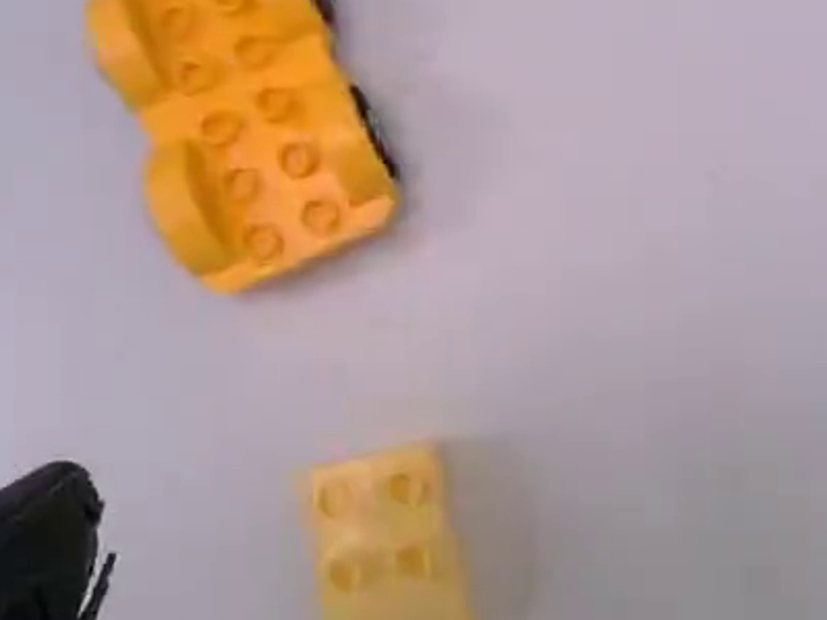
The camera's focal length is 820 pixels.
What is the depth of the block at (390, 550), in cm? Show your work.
Actual size ≈ 3.4 cm
Edges: (314, 567), (458, 536)
Size in pixels = √((458 − 314)² + (567 − 536)²) = 147 px
Depth = focal length × actual size / size in pixels = 820 × 3.4 / 147 = 19.0 cm
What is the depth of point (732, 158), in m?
0.219
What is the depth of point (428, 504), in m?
0.190
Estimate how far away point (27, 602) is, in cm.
8.2
